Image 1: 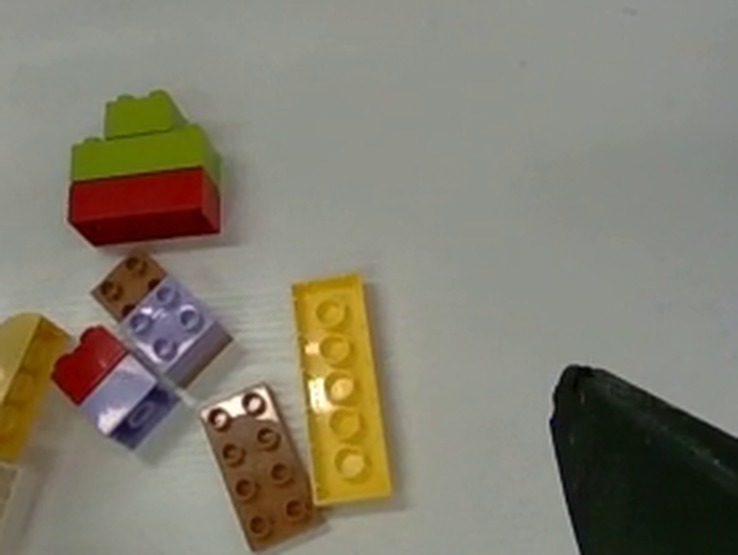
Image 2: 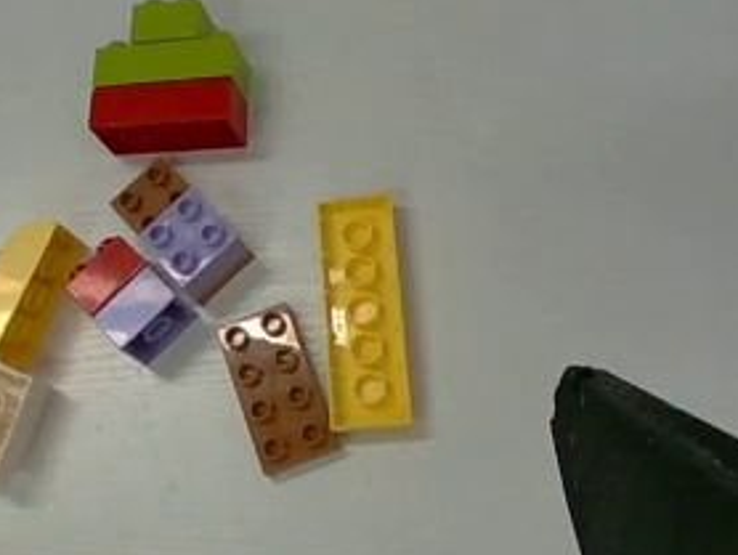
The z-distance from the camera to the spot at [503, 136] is 443 millimetres.
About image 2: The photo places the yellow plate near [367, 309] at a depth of 424 millimetres.
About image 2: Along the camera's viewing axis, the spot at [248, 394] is 418 millimetres out.
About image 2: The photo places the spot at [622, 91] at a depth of 441 millimetres.
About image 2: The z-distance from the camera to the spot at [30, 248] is 426 millimetres.
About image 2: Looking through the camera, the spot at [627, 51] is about 446 millimetres away.
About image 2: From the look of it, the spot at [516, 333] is 419 millimetres from the camera.
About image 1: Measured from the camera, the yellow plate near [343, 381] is 440 millimetres away.
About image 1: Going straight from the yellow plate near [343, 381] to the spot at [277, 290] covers 53 millimetres.
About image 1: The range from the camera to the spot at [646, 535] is 119 millimetres.
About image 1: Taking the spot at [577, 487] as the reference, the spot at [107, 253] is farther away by 336 millimetres.
